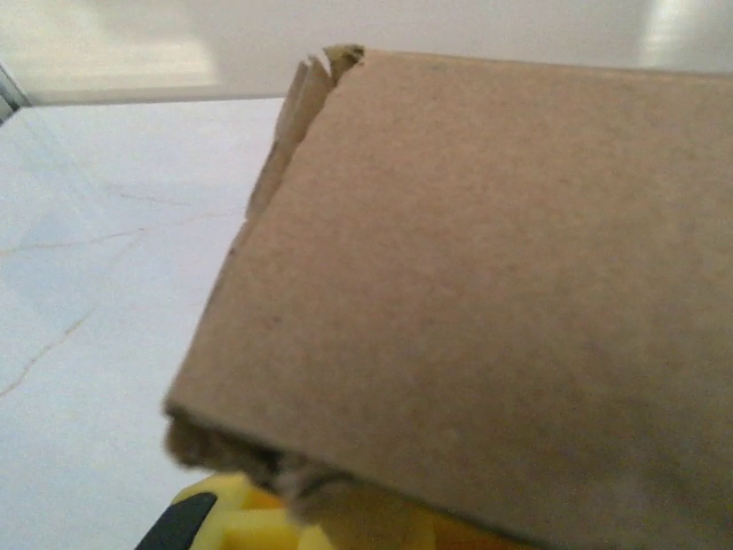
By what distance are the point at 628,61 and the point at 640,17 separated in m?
0.03

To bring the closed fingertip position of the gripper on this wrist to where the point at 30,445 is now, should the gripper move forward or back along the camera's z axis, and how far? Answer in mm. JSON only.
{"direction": "forward", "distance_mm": 105}

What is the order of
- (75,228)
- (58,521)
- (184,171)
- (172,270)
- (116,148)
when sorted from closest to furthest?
(58,521), (172,270), (75,228), (184,171), (116,148)

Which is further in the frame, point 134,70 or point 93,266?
point 134,70

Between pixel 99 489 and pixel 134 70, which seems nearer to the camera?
pixel 99 489

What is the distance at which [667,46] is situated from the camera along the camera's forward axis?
1.060 feet

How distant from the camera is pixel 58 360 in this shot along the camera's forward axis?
0.23 meters

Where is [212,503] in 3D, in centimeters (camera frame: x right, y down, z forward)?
(-2.1, 3.1, 6.1)

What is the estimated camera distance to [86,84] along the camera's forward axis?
42.4 cm

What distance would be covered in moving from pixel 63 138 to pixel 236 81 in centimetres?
15.1

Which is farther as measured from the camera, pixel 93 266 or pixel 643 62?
pixel 643 62

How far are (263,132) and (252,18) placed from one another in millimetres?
101

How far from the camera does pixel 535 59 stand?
1.129ft

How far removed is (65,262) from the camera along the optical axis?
0.895ft

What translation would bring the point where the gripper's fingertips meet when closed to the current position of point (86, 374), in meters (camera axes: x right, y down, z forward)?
(-0.139, 0.014, 0.125)

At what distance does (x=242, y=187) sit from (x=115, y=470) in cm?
18.0

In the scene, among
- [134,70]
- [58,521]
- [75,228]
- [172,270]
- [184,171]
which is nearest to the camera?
[58,521]

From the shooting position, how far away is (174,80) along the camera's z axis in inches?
16.03

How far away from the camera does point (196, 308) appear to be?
0.24 metres

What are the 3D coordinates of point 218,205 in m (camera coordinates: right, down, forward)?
(-0.096, -0.044, 0.288)

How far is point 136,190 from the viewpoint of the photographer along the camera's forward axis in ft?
1.02

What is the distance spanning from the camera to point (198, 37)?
0.37 metres

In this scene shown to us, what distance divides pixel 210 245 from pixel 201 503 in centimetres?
22.2

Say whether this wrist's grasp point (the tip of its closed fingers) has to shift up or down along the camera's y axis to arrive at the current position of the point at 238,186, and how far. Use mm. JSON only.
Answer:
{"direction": "up", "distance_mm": 93}

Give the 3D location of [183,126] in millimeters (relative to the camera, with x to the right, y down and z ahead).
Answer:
(-147, -118, 358)

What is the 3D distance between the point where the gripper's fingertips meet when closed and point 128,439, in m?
0.15

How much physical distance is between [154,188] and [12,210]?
0.10 metres
